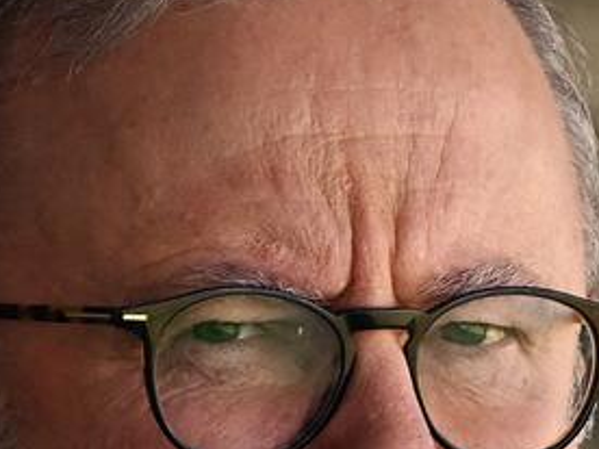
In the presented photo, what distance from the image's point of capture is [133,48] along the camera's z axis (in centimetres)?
401

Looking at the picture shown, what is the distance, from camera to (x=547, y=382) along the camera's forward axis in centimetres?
413

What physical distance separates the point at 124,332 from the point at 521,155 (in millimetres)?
373

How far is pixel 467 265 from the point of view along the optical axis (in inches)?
158

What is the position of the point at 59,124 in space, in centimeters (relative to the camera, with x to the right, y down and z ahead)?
(-16, -7, 401)

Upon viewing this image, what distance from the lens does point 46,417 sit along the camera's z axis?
400 cm

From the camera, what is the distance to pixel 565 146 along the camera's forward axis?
169 inches

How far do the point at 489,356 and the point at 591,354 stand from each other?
0.19 meters

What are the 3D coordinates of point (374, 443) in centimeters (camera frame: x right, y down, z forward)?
(5, 14, 379)

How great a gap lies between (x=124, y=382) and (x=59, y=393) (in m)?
0.07

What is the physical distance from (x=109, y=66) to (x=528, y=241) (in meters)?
0.32

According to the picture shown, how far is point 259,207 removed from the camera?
3930 mm

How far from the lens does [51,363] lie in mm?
3993

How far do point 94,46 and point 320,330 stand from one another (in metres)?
0.30

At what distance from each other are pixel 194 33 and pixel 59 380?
0.26m

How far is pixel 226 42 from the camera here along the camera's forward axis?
4.01m

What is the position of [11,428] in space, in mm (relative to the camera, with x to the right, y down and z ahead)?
(-197, 140, 4024)

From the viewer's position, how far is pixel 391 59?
4.10 meters
